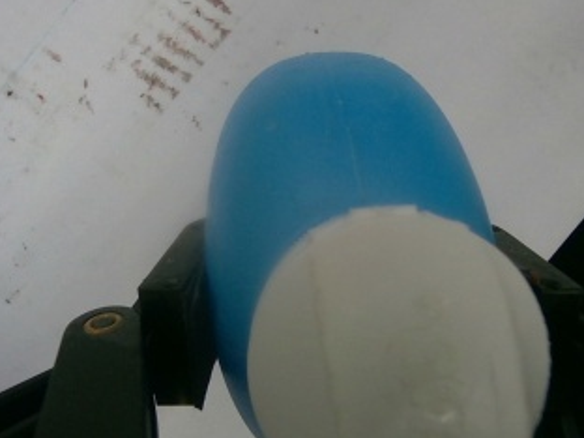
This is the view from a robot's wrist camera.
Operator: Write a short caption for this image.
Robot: A blue and white object between the fingers of a robotic gripper.
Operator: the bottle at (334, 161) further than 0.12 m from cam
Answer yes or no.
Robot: No.
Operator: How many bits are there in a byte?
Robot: Eight bits.
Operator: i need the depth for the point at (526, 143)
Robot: 0.231 m.
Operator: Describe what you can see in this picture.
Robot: A rounded blue object with a white, round end sits between two dark gripper fingers, above a pale surface with reddish-brown marks.
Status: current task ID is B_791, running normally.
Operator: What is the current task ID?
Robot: The current task ID is B_791.
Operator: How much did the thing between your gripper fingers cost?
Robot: Can't tell from a photo.
